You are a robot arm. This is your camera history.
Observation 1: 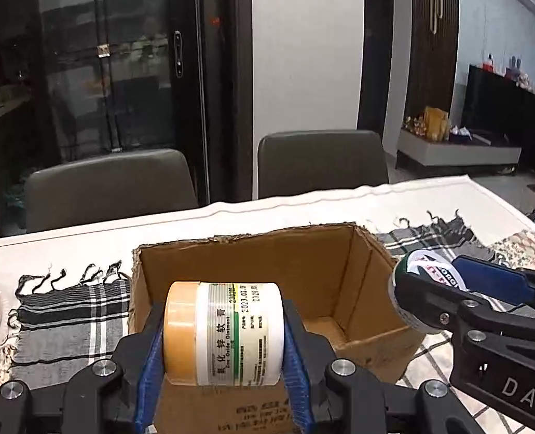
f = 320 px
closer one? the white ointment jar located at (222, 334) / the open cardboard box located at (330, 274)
The white ointment jar
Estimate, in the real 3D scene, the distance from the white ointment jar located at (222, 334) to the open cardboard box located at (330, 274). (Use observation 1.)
0.29 meters
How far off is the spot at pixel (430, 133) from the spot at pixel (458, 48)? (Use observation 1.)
1.09 meters
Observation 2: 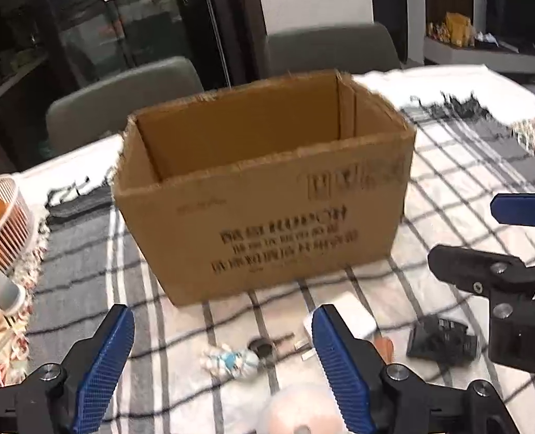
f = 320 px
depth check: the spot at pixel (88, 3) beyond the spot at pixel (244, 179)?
Yep
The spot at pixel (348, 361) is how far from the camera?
0.09 meters
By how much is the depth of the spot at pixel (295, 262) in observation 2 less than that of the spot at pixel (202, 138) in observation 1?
1.25 meters
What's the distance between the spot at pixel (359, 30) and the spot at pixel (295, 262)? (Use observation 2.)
0.71 meters
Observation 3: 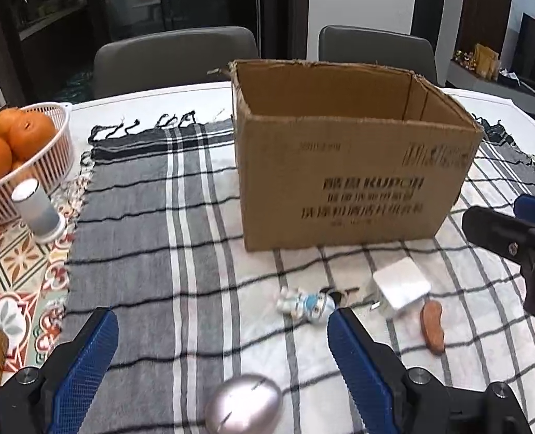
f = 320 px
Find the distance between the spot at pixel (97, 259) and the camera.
0.31 meters
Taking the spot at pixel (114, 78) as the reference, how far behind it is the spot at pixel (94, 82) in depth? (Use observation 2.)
0.71 meters
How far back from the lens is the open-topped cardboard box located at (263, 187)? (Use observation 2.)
0.22 meters
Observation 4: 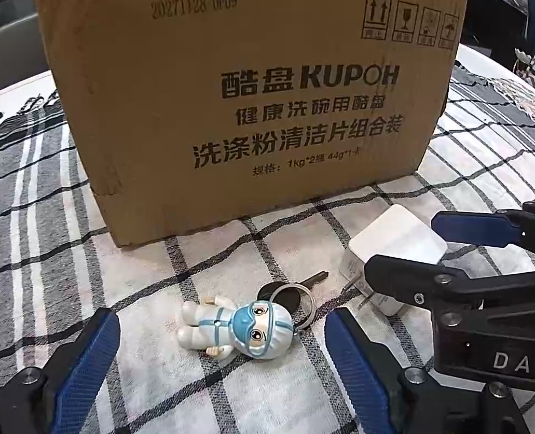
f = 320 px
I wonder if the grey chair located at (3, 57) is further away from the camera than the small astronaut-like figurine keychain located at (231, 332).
Yep
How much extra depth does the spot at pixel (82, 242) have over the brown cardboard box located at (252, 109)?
0.04 meters
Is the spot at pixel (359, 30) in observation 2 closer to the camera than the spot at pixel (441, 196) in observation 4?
Nope
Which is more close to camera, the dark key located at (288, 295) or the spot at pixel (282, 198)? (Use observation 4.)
The dark key located at (288, 295)
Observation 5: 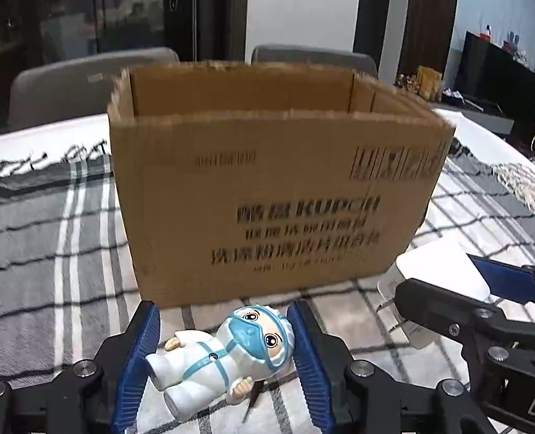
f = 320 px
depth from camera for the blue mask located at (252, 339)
0.09 meters
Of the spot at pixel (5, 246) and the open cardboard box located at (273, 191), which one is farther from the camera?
The spot at pixel (5, 246)
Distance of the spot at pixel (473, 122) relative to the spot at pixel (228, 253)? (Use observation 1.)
3.51 meters
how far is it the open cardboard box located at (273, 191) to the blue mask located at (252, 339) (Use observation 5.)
0.11 meters
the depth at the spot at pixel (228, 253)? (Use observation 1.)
0.31 meters
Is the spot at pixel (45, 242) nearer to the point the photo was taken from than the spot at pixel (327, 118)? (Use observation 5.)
Nope
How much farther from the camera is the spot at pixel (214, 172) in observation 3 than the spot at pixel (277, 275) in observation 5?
0.18 meters
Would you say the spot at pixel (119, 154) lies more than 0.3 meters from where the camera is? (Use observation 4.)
Nope
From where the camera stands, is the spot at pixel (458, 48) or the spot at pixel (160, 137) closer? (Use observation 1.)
The spot at pixel (160, 137)
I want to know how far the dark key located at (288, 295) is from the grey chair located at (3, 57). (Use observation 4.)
0.62 meters
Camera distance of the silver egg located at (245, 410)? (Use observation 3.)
0.20 meters
